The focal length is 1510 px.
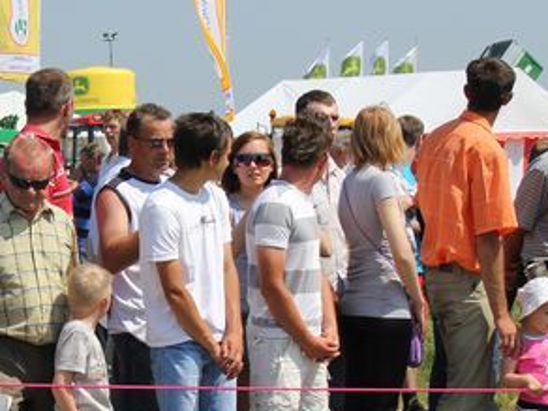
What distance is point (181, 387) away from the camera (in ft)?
20.3

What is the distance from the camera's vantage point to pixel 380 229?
691 centimetres

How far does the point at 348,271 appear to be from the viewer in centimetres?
701

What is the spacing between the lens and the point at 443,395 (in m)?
7.24

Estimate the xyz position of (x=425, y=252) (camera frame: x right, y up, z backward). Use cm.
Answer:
(69, -22, -703)

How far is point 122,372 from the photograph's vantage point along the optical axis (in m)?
6.58

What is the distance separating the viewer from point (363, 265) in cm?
695

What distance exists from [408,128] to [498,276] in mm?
3202

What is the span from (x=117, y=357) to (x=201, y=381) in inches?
20.2

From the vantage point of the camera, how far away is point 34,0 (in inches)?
983

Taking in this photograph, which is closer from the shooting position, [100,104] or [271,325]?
[271,325]

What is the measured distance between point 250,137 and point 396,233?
81 cm

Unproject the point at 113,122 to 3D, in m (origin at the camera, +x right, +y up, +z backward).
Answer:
(-1.20, 0.62, -11.34)

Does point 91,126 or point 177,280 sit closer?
point 177,280

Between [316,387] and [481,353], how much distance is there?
91cm

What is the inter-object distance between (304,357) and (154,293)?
0.76m

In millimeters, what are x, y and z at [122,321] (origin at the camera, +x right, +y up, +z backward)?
(-656, -506, -6559)

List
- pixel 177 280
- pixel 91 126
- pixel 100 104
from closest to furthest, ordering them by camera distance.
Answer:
pixel 177 280, pixel 91 126, pixel 100 104

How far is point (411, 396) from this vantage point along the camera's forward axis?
981 centimetres

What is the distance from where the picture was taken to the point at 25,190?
631cm

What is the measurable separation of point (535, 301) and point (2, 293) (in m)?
2.38

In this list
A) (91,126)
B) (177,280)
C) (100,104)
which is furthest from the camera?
(100,104)

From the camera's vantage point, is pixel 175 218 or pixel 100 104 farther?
pixel 100 104
